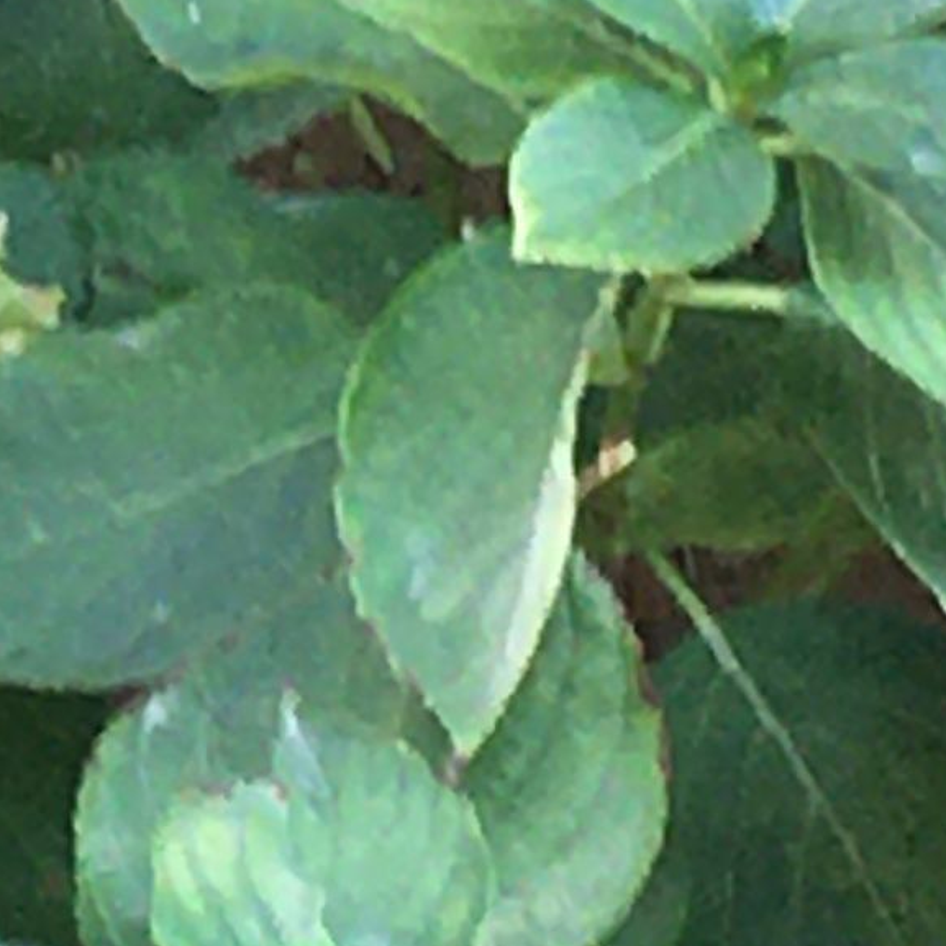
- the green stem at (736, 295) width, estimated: 0.2 inches
